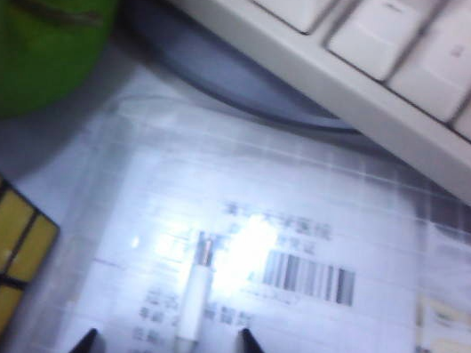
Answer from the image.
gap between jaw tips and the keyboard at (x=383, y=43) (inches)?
3.7 in away.
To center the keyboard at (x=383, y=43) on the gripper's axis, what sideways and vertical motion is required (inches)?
You'd move 2.2 in to the right and 2.2 in up.
